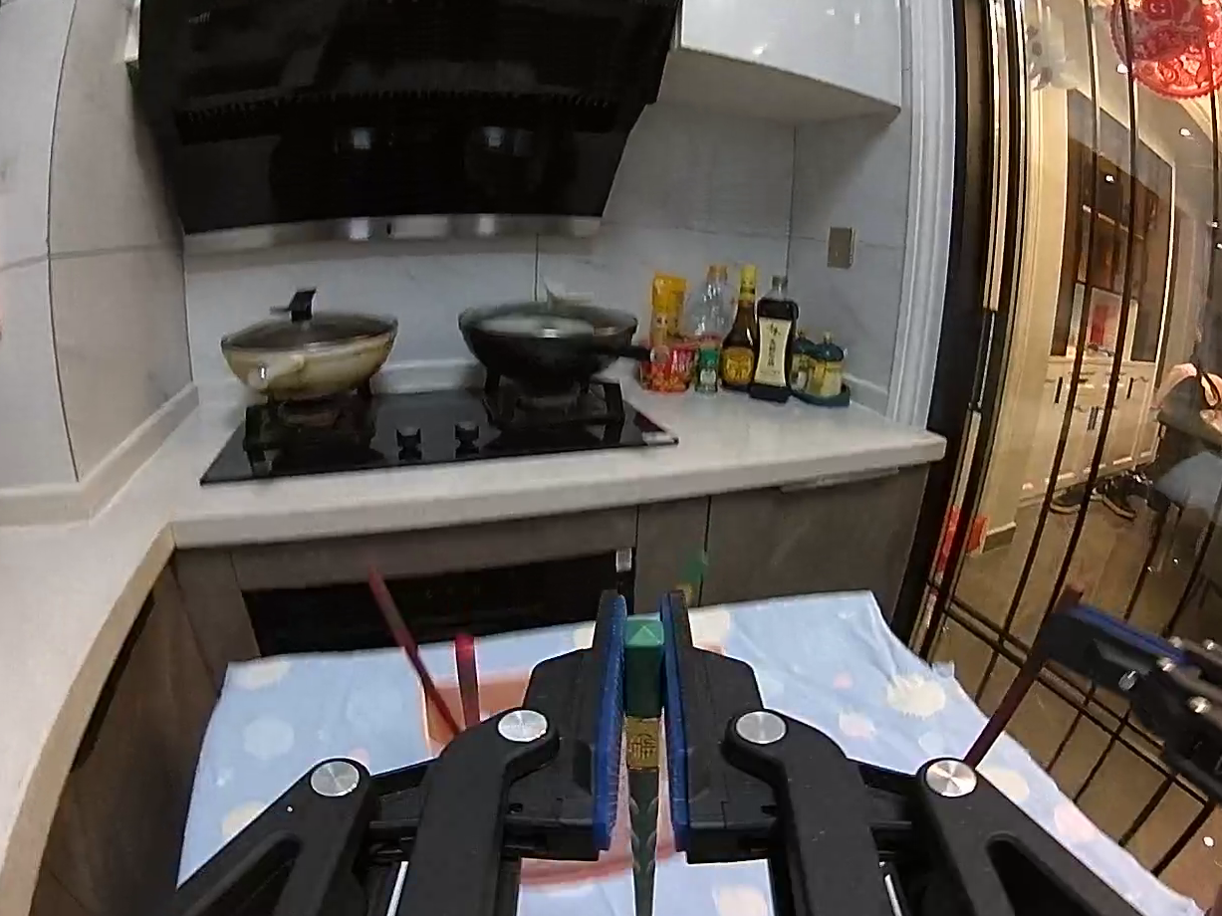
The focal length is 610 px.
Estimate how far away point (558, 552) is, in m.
0.868
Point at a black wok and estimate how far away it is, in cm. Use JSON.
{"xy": [549, 346], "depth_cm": 96.7}
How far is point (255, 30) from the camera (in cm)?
62.2
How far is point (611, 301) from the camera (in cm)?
138.0
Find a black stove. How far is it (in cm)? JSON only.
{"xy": [344, 432], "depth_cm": 92.7}
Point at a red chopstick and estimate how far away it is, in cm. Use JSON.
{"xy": [377, 584], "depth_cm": 30.5}
